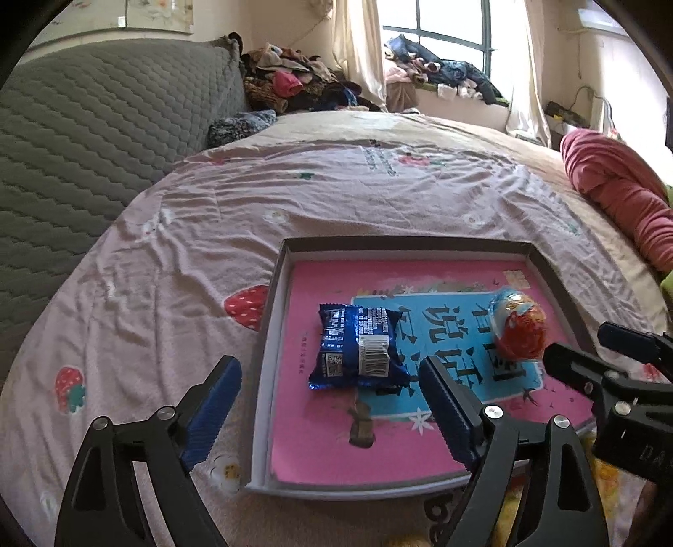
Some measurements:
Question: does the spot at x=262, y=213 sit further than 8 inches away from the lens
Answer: yes

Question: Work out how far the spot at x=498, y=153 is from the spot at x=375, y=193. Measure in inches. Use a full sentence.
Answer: A string stretched from the spot at x=498, y=153 to the spot at x=375, y=193 would measure 23.8 inches.

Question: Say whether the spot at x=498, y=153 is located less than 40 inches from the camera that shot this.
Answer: yes

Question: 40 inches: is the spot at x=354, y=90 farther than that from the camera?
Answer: yes

